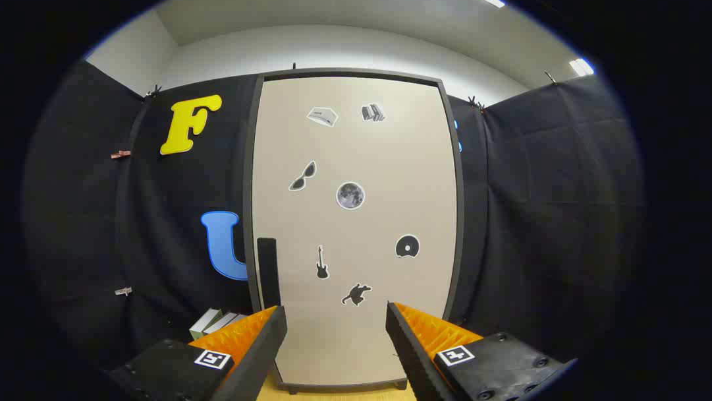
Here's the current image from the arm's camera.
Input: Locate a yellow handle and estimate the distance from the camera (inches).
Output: Yellow handle not found
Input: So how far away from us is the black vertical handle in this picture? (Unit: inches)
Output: 12.0
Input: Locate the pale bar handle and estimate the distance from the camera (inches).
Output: Not in view
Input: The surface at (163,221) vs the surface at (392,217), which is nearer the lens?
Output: surface at (392,217)
